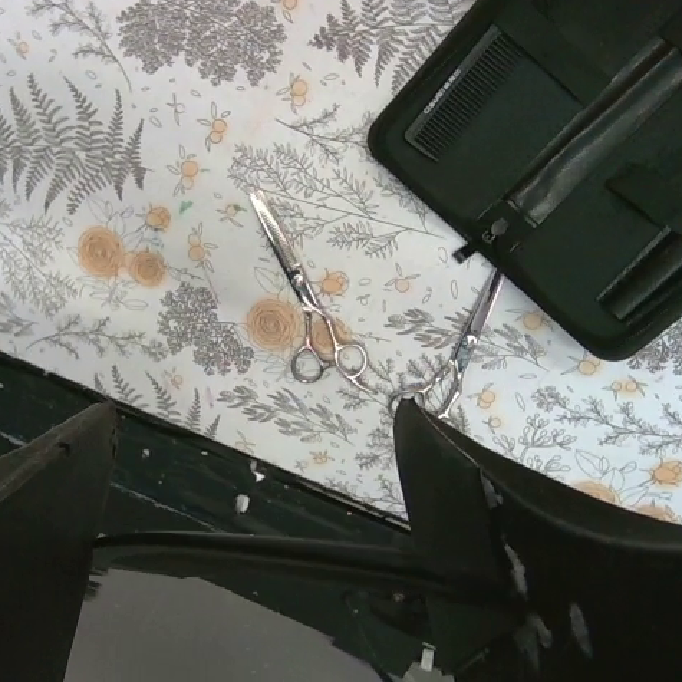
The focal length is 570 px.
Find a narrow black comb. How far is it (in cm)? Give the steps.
Position in the image: (460, 99)
Edge pixels: (447, 80), (481, 108)
Span in pixels = sqrt((481 - 447)^2 + (108 - 80)^2) = 44 px
Actual span ≈ 2.7 cm
Depth = focal length * actual span / span in pixels = 570 * 2.7 / 44 = 35.0 cm
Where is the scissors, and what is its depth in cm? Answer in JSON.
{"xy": [307, 366], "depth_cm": 42.1}
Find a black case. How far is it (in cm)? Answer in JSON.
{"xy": [556, 128], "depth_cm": 33.7}
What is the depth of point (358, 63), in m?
0.362
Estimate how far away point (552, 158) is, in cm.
34.1
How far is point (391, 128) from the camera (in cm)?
35.7
